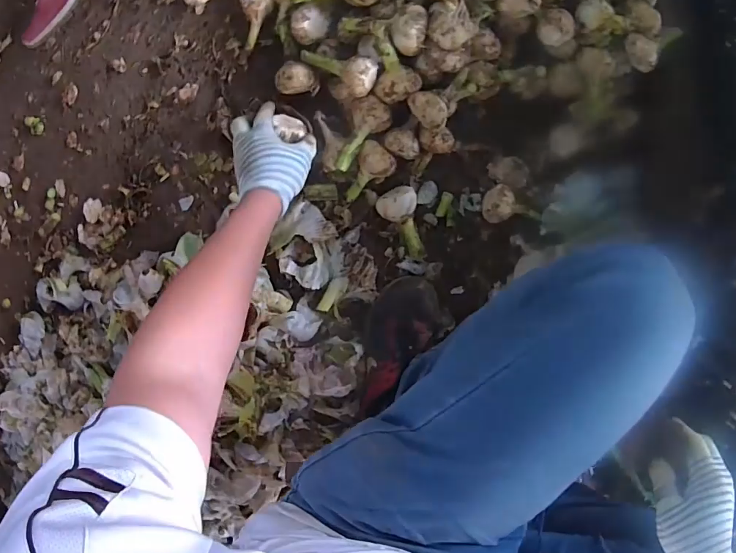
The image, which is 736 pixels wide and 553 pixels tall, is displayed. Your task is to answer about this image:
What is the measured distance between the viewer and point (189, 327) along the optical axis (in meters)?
0.326

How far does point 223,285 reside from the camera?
1.234ft

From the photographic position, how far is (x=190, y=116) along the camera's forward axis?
605mm

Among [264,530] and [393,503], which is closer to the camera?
[393,503]

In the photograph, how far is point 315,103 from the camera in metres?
0.591

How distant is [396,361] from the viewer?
60.8 cm

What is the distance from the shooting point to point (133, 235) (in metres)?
0.635

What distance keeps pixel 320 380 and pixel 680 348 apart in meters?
0.459

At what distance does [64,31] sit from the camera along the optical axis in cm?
55.3

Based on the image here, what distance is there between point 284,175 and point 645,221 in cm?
50.6

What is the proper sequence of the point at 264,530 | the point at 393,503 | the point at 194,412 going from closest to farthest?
the point at 194,412 → the point at 393,503 → the point at 264,530

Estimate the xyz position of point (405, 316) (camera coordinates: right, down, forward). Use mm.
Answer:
(51, 55, 618)

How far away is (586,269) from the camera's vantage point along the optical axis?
32.5 cm

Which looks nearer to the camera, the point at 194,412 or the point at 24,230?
the point at 194,412

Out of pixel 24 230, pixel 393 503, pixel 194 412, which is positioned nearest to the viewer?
pixel 194 412

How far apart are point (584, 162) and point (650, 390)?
0.380 metres

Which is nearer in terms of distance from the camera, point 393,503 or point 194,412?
point 194,412

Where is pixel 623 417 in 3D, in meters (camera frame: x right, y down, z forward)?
(0.213, 0.119, 0.320)

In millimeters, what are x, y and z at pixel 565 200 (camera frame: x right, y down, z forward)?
(281, -106, 592)

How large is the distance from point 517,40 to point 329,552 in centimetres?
65.3

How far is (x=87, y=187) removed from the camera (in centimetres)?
61.8

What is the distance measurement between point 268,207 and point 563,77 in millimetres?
440

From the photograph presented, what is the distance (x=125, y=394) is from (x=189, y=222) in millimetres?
415
